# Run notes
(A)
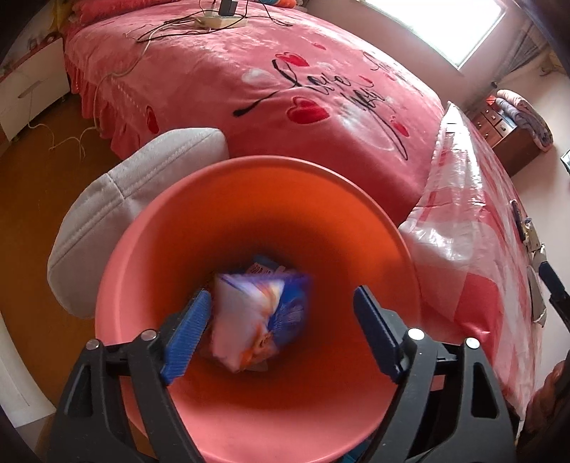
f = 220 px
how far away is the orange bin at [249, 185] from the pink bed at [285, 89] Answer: 0.199 metres
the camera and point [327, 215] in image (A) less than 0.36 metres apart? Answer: Yes
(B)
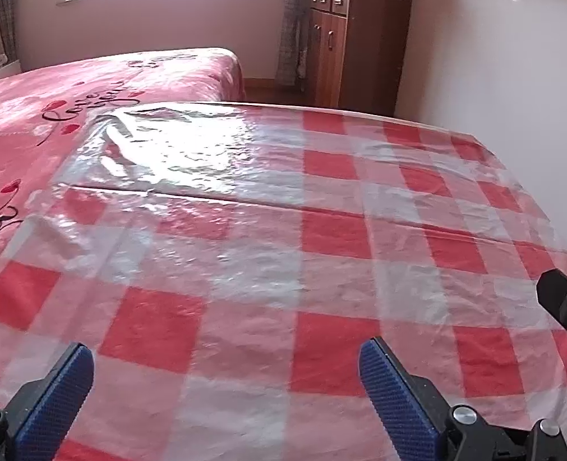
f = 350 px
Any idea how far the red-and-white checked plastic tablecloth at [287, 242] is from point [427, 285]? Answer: 0.115 metres
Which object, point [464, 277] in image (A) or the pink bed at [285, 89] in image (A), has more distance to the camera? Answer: The pink bed at [285, 89] in image (A)
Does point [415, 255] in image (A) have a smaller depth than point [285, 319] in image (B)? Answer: Yes
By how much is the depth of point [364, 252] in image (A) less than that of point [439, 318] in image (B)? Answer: 0.031 metres
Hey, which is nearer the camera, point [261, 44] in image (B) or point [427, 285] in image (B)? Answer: Point [427, 285] in image (B)
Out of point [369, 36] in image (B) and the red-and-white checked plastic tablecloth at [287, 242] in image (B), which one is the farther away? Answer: Point [369, 36] in image (B)
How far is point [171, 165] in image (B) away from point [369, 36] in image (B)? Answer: 1.447 metres
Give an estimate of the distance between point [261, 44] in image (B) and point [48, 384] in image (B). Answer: 2.704 metres
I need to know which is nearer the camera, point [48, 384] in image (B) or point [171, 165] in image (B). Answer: Point [48, 384] in image (B)
